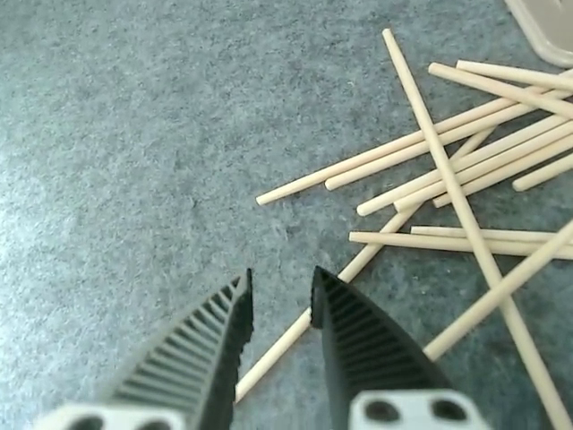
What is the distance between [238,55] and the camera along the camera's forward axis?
0.262m

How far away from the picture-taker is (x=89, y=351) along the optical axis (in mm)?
211

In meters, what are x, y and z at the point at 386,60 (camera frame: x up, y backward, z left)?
(0.087, -0.227, -0.057)

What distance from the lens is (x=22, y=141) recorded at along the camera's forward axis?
0.291 m

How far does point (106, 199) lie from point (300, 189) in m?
0.123

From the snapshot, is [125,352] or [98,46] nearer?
[125,352]

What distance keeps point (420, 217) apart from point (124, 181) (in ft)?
0.567

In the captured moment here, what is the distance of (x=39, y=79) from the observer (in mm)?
314

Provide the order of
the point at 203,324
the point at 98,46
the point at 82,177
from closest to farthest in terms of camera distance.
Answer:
the point at 203,324, the point at 82,177, the point at 98,46

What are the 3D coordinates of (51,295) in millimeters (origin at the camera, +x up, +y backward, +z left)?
(-45, -231, 133)

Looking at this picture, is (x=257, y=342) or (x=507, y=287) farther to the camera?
(x=257, y=342)

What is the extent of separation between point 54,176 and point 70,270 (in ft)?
0.236

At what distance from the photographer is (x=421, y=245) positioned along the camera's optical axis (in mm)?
177

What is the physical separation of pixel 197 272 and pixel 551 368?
0.159 m

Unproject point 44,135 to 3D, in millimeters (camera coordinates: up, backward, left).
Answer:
(57, -287, 170)

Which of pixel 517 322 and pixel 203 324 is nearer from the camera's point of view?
pixel 203 324

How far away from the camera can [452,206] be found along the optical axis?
185mm

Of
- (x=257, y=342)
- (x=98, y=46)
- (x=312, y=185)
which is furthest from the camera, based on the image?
(x=98, y=46)

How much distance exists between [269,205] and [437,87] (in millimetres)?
107

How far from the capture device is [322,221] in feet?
0.657

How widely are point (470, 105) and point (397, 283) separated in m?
0.097

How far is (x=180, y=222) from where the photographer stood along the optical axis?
22.4 cm

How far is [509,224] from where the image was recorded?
0.575ft
